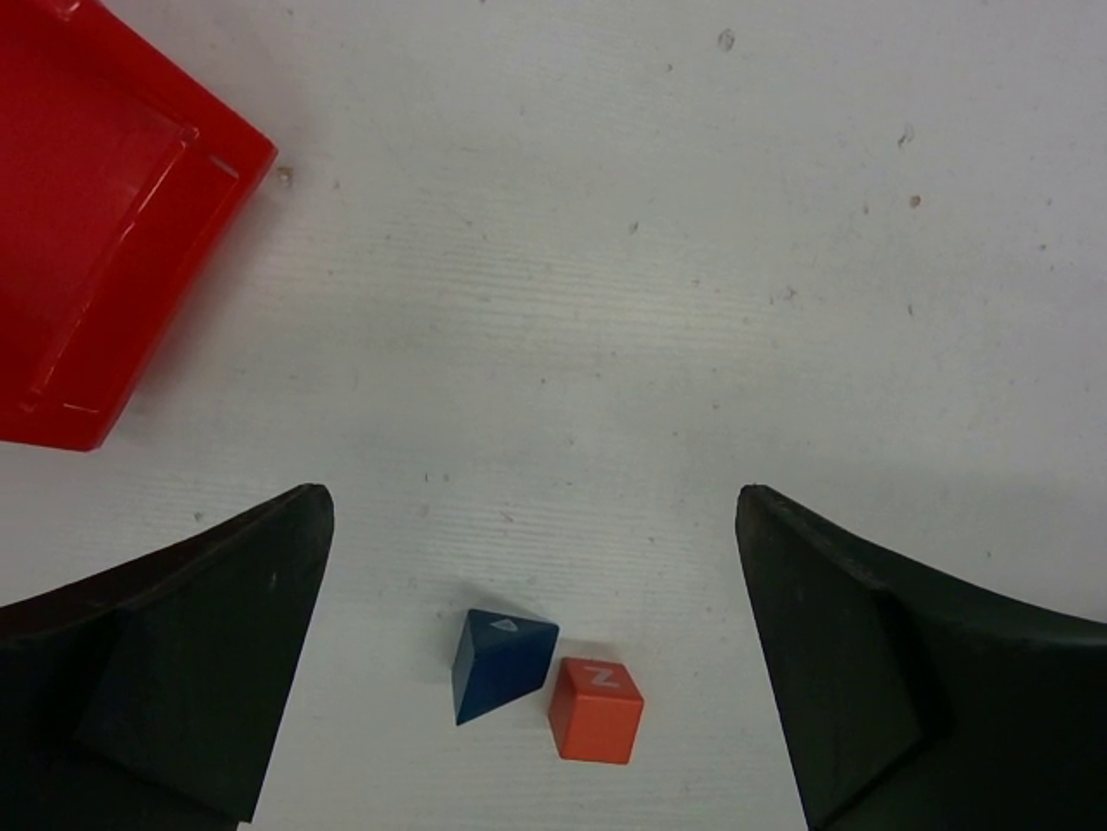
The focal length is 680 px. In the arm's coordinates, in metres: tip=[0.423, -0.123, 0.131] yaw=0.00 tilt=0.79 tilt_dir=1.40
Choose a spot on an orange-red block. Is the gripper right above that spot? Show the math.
Orange-red block: at (597, 702)
Spot straight below the gripper: (487, 459)
Error right in the picture ~ 0.041 m
Error up in the picture ~ -0.094 m
Picture right, in the arm's axes = (cos(yaw), sin(yaw)) = (cos(0.00), sin(0.00)) = (1.000, 0.000)
Picture up, in the arm's axes = (-sin(yaw), cos(yaw)) = (0.000, 1.000)
Move = error right * picture right + error up * picture up = 0.041 * (1.000, 0.000) + (-0.094) * (0.000, 1.000) = (0.041, -0.094) m
New position = tip + move = (0.423, -0.123) + (0.041, -0.094) = (0.464, -0.217) m
Length of the move = sqrt(0.041**2 + (-0.094)**2) = 0.103 m
Lined up (within 0.02 m)? 0.103 >= 0.02, so no
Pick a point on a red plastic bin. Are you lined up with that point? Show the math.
Red plastic bin: at (128, 168)
Spot straight below the gripper: (487, 459)
Error right in the picture ~ -0.125 m
Error up in the picture ~ 0.105 m
Picture right, in the arm's axes = (cos(yaw), sin(yaw)) = (cos(0.00), sin(0.00)) = (1.000, 0.000)
Picture up, in the arm's axes = (-sin(yaw), cos(yaw)) = (0.000, 1.000)
Move = error right * picture right + error up * picture up = -0.125 * (1.000, 0.000) + 0.105 * (0.000, 1.000) = (-0.125, 0.105) m
New position = tip + move = (0.423, -0.123) + (-0.125, 0.105) = (0.298, -0.018) m
Length of the move = sqrt((-0.125)**2 + 0.105**2) = 0.163 m
Lined up (within 0.02 m)? 0.163 >= 0.02, so no
